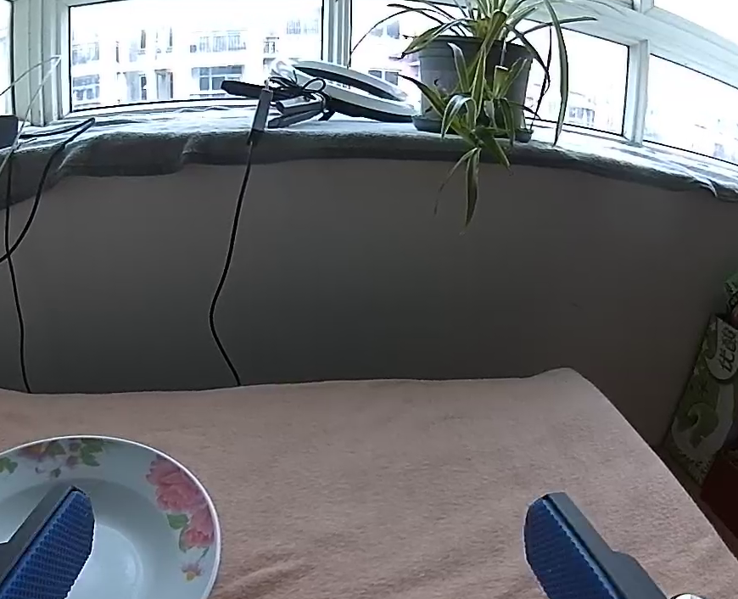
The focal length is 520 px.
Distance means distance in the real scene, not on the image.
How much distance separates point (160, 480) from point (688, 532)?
13.24 inches

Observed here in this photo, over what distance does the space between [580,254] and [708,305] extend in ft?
0.928

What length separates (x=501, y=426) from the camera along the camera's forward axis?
382 mm

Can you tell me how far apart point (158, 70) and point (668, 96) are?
1.506 metres

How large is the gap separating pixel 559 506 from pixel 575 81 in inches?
60.25

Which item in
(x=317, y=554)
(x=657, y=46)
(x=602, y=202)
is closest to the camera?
(x=317, y=554)

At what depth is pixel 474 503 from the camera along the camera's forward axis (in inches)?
11.93

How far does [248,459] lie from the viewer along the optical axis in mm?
327

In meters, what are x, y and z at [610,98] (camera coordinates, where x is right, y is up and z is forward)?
(0.740, 0.612, 1.379)

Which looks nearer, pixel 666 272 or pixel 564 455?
pixel 564 455

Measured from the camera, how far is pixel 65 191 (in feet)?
1.448

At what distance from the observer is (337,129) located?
19.95 inches

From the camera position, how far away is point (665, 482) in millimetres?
319

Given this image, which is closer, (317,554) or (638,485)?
(317,554)

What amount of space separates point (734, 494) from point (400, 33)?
120.2cm

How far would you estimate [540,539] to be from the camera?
96 mm

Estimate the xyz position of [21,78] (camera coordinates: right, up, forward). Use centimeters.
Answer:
(-79.6, 55.1, 95.5)

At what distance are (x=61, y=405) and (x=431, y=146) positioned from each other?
41.8 centimetres

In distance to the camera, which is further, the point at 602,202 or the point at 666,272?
the point at 666,272

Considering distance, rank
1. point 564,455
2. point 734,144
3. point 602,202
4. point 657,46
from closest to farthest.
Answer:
point 564,455 → point 602,202 → point 657,46 → point 734,144

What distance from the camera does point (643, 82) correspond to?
1.333m

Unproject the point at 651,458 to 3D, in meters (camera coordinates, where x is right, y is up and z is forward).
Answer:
(0.219, -0.114, 0.344)

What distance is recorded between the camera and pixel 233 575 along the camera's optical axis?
0.769 feet
